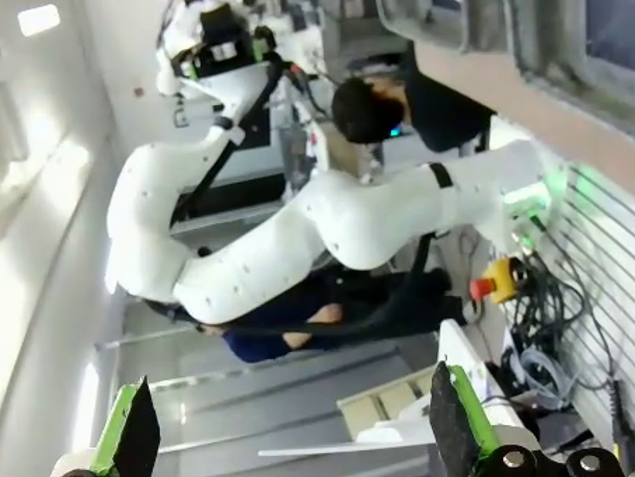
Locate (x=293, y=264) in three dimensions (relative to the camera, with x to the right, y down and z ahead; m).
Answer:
(-0.037, 0.041, 0.810)

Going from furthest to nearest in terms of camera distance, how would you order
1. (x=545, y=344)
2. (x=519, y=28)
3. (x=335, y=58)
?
(x=335, y=58)
(x=545, y=344)
(x=519, y=28)

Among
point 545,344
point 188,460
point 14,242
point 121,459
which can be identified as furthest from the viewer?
point 188,460

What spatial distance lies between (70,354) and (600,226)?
120.54 inches

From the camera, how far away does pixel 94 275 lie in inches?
143.09

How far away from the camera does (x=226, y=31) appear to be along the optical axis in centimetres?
72.7

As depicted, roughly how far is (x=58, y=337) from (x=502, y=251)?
273.8 centimetres

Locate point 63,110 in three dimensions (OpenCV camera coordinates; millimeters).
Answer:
(-2034, -1060, 3715)

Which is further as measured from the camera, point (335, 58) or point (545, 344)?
point (335, 58)

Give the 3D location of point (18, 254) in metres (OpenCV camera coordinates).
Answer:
(-1.696, 0.082, 2.581)

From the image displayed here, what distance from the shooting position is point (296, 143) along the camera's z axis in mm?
2700

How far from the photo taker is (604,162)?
47.5 cm

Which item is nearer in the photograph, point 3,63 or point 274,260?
point 274,260

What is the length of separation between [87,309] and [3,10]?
7.447 feet

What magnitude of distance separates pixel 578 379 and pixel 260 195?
4.639 metres

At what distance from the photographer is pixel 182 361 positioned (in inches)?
149.66

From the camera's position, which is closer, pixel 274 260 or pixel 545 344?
pixel 274 260

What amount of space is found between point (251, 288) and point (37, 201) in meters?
2.763

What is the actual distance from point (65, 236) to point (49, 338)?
83.3 cm

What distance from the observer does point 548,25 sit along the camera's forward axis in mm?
452

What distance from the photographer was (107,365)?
3374 mm

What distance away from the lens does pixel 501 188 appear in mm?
804

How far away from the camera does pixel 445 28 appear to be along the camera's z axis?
2.305ft
